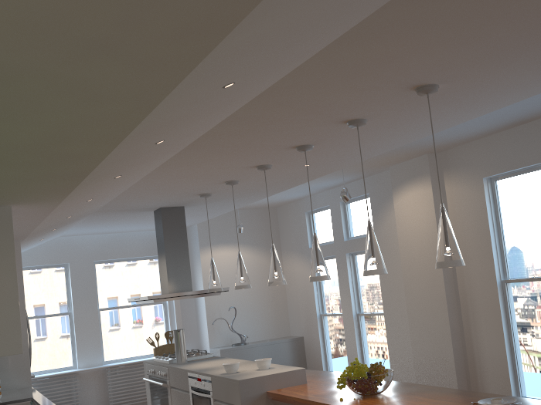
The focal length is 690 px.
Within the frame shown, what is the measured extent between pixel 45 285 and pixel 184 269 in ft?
9.88

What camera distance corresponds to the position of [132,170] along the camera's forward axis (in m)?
4.69

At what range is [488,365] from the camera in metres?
6.50

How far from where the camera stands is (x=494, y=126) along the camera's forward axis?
597 cm

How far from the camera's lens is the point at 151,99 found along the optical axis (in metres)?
2.52

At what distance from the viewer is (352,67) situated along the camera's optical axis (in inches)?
127

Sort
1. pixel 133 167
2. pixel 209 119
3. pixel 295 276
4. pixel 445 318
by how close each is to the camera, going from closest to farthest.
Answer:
1. pixel 209 119
2. pixel 133 167
3. pixel 445 318
4. pixel 295 276

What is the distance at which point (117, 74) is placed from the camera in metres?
2.20

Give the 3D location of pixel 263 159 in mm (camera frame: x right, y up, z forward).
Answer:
(-50, 337, 5368)

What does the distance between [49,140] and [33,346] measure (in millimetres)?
7197

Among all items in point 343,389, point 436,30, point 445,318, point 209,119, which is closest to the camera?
point 436,30

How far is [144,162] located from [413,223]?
12.2ft

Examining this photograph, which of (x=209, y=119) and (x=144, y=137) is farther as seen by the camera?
(x=209, y=119)

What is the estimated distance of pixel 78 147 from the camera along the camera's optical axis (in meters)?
3.16

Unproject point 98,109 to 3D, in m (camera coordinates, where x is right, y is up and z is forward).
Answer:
(-0.63, 0.34, 2.58)

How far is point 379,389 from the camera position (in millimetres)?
4645

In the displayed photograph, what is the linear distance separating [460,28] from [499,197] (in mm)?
3923

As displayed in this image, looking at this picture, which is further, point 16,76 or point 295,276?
point 295,276

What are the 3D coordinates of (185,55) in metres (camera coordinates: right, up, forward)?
(-0.25, 0.44, 2.09)

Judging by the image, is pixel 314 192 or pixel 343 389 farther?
pixel 314 192

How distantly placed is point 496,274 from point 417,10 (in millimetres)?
4328

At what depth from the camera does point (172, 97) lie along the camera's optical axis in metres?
2.57

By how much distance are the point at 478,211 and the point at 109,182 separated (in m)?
3.59
